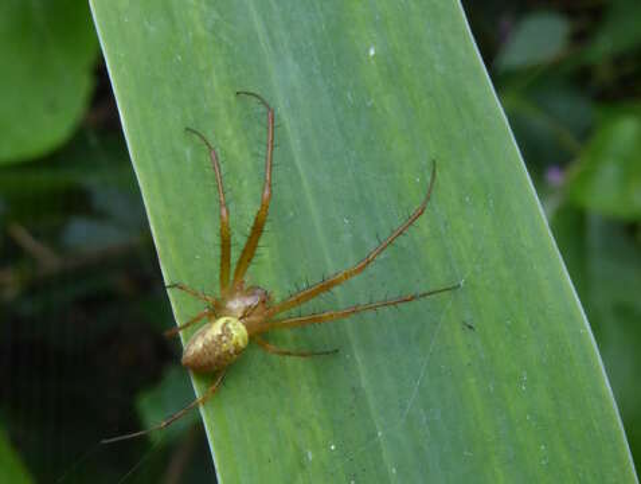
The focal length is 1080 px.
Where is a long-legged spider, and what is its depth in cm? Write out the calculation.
Position in the image: (255, 301)
Edges: (113, 441), (433, 164)
Span in pixels = √((433 - 113)² + (441 - 164)²) = 423 px
True span ≈ 3.2 cm
Depth = focal length · true span / span in pixels = 1080 · 3.2 / 423 = 8.2 cm
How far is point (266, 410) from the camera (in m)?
0.076
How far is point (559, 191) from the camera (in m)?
0.111
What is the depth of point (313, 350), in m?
0.081
